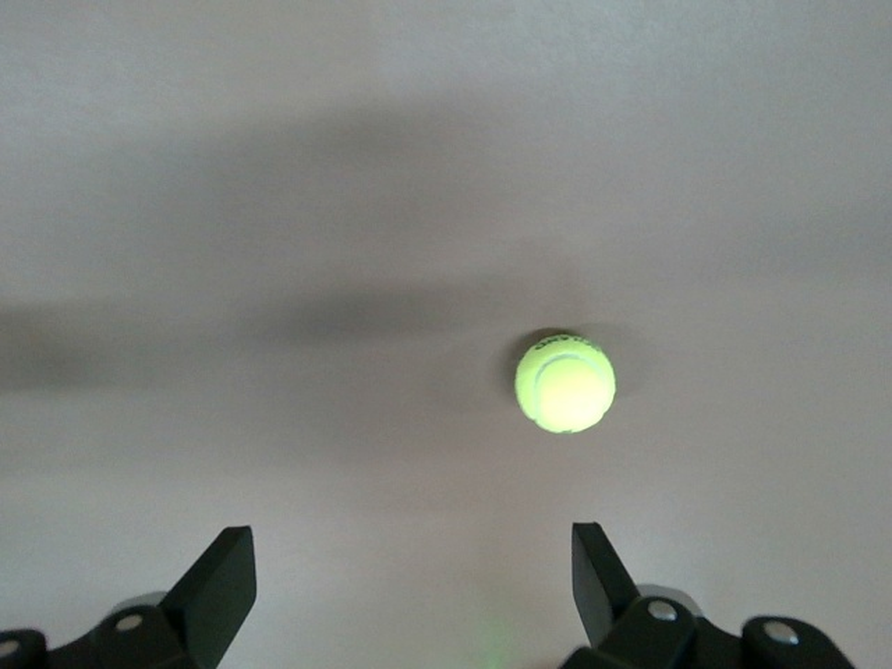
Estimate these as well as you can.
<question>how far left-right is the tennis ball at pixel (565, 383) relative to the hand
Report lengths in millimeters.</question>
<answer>right 87 mm</answer>
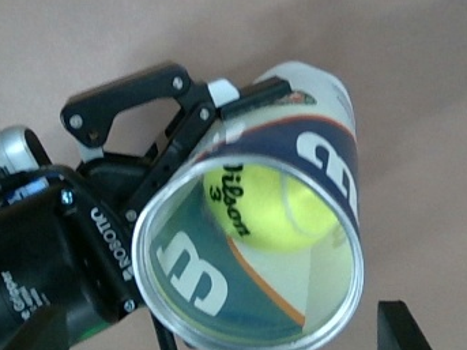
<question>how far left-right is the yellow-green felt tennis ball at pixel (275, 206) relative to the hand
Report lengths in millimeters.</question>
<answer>right 19 mm</answer>
